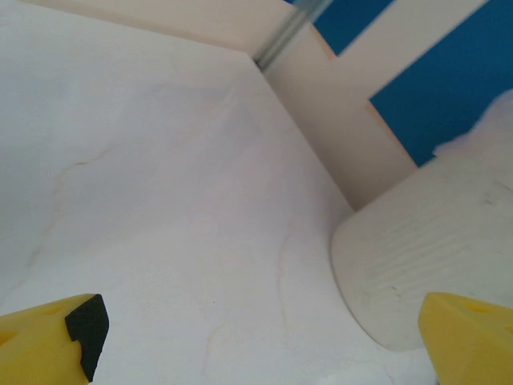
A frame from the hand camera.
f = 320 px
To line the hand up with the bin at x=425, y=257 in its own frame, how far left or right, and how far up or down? Go 19.8 cm right and 16.0 cm down.
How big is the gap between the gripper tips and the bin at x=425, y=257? The gap is 34.7 cm.
